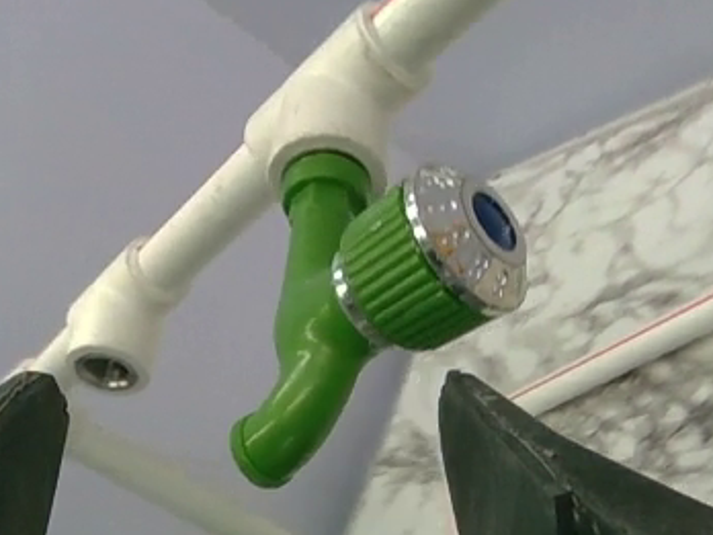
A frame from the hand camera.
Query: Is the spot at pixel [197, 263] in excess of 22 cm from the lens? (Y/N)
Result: Y
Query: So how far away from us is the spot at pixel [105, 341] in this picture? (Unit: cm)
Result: Approximately 32.3 cm
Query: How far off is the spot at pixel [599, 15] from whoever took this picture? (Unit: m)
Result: Approximately 0.743 m
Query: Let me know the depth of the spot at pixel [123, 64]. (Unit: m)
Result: Approximately 0.810 m
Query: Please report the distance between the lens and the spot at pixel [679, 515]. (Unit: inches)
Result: Approximately 3.3 in
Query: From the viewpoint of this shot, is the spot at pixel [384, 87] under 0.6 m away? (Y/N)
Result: Y
